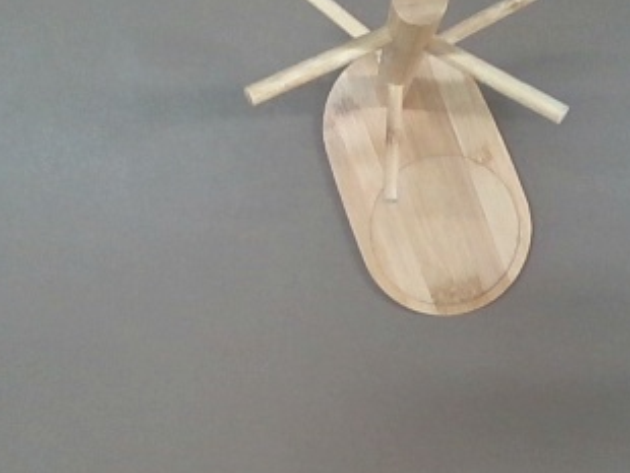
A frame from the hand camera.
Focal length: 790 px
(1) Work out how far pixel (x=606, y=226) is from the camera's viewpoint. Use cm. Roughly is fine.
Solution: 63 centimeters
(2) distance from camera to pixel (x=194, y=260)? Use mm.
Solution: 645 millimeters
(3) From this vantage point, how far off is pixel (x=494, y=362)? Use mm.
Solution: 638 millimeters
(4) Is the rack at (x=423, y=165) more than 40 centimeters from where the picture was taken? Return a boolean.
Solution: True
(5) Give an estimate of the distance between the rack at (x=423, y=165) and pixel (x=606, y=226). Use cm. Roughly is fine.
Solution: 16 centimeters
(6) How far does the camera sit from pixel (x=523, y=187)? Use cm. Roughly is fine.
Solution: 63 centimeters
